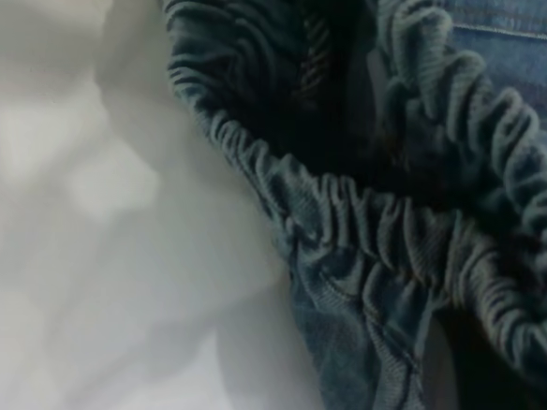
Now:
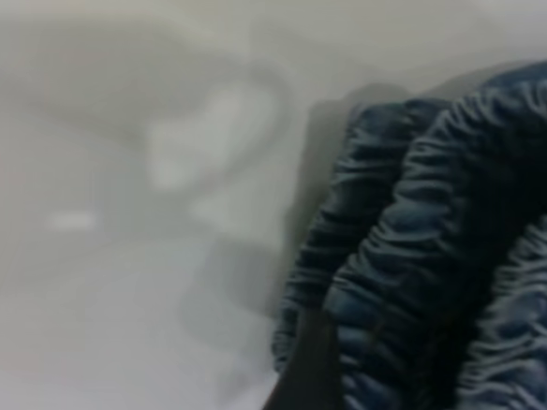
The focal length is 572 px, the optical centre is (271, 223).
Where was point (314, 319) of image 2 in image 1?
on the gripper
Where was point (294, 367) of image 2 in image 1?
on the gripper
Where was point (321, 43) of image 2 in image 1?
out of view
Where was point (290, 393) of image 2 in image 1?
on the gripper
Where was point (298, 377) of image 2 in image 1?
on the gripper
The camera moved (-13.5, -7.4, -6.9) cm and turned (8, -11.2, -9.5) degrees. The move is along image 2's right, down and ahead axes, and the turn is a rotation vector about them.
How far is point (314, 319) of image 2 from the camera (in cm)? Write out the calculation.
In image 1: it moves with the camera, so can't triangulate
Depth by eye ≈ 12.1 cm
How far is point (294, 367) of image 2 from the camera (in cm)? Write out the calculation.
In image 1: it moves with the camera, so can't triangulate
Depth by eye ≈ 10.1 cm
